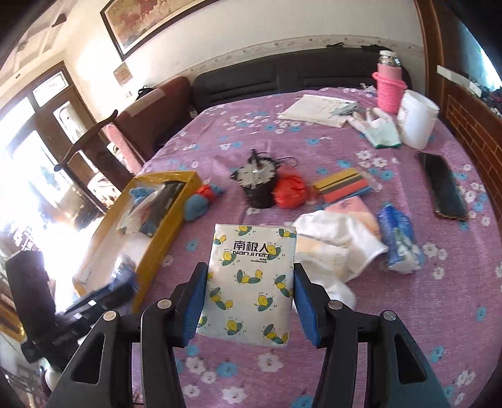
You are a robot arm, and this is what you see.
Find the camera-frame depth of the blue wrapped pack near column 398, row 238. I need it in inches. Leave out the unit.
6.2

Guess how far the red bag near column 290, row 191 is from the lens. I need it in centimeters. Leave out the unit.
26.6

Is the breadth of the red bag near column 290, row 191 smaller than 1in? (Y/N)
N

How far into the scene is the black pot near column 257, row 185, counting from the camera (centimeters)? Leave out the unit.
26.4

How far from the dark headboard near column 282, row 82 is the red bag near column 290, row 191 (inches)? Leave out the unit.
53.4

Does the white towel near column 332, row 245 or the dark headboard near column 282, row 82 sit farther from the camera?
dark headboard

